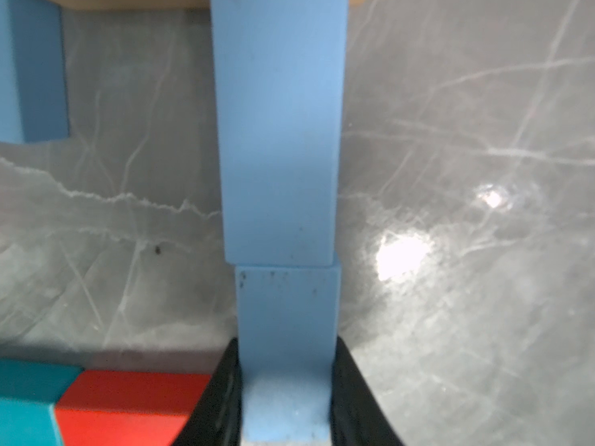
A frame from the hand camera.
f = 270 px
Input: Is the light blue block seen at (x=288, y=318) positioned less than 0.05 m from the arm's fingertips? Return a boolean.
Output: True
